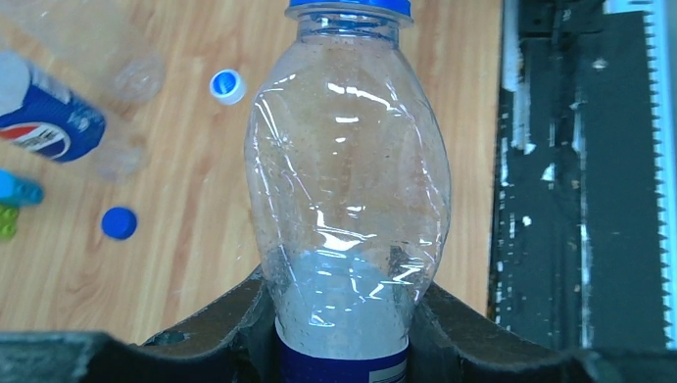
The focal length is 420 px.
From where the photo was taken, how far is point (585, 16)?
1.209 feet

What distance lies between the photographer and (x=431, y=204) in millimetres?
97

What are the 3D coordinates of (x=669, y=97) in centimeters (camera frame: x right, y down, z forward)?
(27.0, -7.7, 33.9)

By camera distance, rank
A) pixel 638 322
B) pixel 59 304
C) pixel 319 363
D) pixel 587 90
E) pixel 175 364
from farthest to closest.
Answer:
pixel 59 304, pixel 587 90, pixel 638 322, pixel 319 363, pixel 175 364

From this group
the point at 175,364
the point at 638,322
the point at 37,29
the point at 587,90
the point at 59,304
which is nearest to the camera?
the point at 175,364

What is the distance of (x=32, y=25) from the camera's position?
0.321m

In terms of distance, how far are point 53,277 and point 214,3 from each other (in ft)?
1.046

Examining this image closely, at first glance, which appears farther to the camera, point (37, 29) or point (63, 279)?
point (63, 279)

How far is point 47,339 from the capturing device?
35mm

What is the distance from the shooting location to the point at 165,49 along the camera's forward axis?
45.2cm

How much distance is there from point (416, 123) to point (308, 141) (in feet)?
0.084

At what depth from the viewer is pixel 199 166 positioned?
15.94 inches

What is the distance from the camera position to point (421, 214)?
9.5 centimetres

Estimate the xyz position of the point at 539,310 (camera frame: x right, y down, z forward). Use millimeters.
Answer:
(153, 90, 316)

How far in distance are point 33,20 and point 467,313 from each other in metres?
0.371

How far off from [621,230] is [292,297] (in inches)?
12.61

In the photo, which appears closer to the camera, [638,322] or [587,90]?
[638,322]

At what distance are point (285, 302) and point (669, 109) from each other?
0.381m

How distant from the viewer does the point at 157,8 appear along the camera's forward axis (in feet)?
1.539

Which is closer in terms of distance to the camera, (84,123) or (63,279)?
(84,123)

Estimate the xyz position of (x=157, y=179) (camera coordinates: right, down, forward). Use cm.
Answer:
(-17.4, -1.1, 40.9)

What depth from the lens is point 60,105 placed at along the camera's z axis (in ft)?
1.025

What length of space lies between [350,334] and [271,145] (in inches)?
1.77
